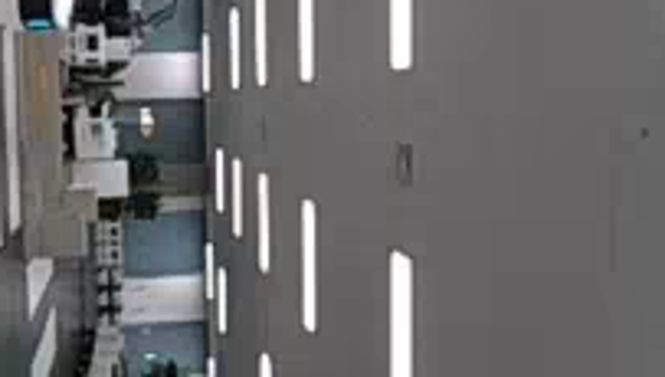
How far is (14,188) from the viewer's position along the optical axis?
224.83 inches

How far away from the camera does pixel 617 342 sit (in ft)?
8.741

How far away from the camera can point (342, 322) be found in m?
5.985

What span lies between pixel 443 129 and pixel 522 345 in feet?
4.035

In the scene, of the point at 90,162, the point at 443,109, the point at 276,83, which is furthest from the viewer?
the point at 90,162

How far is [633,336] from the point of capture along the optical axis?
2.588 metres

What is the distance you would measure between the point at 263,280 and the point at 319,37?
3.612m

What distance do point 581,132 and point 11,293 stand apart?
4.624m

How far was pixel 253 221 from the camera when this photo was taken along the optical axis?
30.771ft

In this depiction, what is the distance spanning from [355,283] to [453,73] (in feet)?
7.359

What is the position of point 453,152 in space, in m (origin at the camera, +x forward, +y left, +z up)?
(3.855, -0.623, 0.196)

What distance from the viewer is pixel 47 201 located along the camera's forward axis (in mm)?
6824

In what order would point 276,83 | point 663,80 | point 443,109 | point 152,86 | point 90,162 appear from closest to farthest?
point 663,80 → point 443,109 → point 276,83 → point 90,162 → point 152,86

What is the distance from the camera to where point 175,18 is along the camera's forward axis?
1124.5 cm

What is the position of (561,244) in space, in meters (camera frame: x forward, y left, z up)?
(2.957, -0.889, -0.214)

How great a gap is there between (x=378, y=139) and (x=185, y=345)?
26.180ft

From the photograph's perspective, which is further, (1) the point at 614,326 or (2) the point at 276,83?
(2) the point at 276,83

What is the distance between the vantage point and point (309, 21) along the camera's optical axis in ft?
21.528

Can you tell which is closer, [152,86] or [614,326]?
[614,326]

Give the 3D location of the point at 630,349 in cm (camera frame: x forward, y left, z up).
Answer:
(260.4, -100.1, -54.2)

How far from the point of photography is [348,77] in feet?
18.109

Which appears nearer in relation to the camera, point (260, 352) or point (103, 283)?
point (260, 352)

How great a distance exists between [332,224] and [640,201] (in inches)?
150.31
